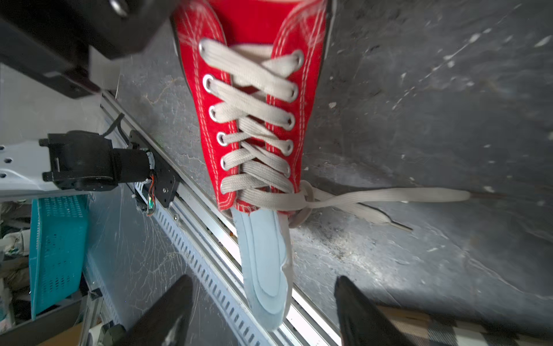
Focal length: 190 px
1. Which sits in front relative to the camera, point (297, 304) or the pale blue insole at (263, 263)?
the pale blue insole at (263, 263)
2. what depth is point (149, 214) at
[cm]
41.0 cm
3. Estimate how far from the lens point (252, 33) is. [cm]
9.6 cm
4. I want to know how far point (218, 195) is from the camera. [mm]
134 mm
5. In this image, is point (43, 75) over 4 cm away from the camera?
yes
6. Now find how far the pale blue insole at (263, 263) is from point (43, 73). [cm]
14.4 cm
